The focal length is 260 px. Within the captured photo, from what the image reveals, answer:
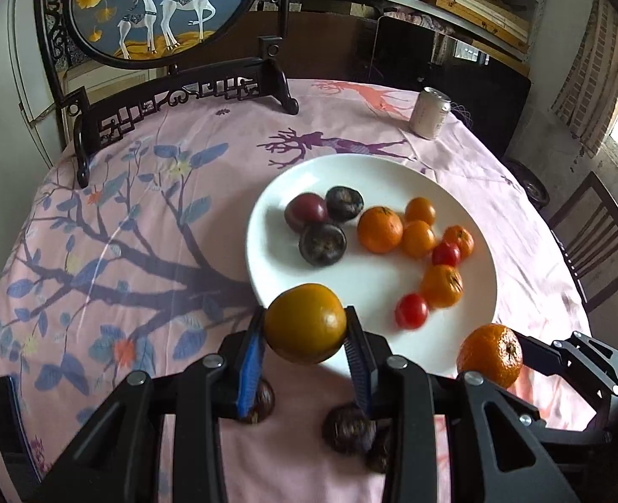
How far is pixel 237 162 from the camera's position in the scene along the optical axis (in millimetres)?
311

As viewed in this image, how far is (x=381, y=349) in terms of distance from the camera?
0.290 feet

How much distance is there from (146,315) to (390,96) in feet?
2.105

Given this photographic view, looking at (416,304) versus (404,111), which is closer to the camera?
(416,304)

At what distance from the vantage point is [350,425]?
6.01 inches

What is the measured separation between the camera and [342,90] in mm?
504

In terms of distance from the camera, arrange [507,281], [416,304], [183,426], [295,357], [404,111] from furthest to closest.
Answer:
[404,111] → [507,281] → [416,304] → [295,357] → [183,426]

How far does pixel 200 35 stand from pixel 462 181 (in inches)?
18.68

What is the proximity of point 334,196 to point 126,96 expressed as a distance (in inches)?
14.18

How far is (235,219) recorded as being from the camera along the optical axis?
26.1 centimetres

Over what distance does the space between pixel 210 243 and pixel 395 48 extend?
2737mm

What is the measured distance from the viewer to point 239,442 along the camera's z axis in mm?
151

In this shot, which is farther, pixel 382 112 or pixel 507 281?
pixel 382 112

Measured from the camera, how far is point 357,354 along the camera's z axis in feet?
0.296

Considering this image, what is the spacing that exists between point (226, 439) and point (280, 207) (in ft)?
0.696

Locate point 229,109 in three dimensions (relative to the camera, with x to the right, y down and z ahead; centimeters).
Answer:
(-14.1, -25.1, 40.0)

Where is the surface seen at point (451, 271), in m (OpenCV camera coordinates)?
(0.127, 0.018, 0.206)

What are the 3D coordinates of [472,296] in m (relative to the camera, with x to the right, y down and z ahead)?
(0.168, 0.047, 0.227)

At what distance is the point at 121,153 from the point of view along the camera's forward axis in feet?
1.024

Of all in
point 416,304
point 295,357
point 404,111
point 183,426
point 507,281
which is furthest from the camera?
point 404,111

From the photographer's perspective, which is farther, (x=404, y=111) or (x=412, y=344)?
(x=404, y=111)

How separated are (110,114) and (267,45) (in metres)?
0.290

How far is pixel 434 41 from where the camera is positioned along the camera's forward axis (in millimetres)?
1632
